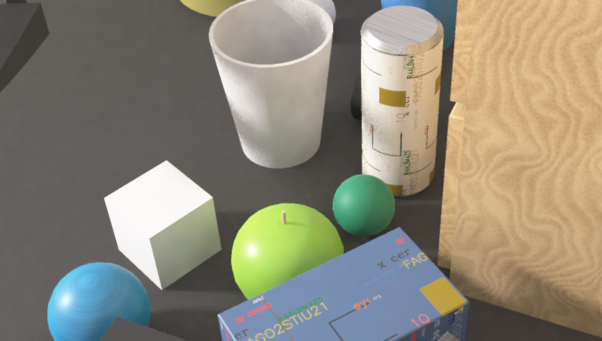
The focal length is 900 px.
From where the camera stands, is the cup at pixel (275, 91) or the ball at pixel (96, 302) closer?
The ball.
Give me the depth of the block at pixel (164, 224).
Approximately 0.577m.
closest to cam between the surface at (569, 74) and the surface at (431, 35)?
The surface at (569, 74).
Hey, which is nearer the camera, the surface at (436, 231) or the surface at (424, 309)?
The surface at (424, 309).
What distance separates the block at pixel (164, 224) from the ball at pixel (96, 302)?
Approximately 0.075m.
